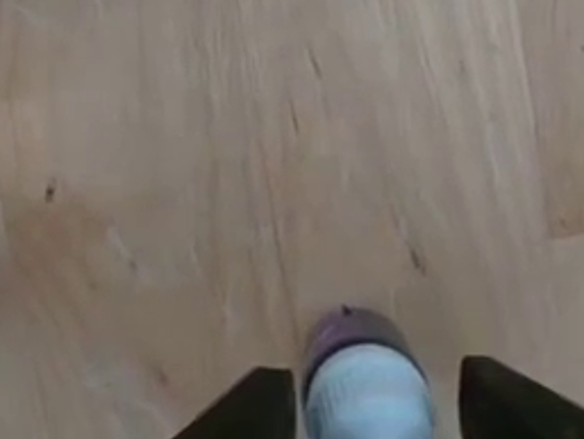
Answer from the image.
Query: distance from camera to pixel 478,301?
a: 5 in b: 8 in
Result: a: 5 in
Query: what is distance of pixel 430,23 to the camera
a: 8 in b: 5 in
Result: b: 5 in
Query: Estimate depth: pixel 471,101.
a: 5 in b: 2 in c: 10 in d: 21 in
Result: a: 5 in
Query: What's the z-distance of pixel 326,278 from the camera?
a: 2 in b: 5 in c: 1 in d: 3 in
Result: b: 5 in
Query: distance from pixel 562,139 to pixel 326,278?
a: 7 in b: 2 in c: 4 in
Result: b: 2 in
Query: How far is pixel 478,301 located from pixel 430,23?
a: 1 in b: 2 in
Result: b: 2 in
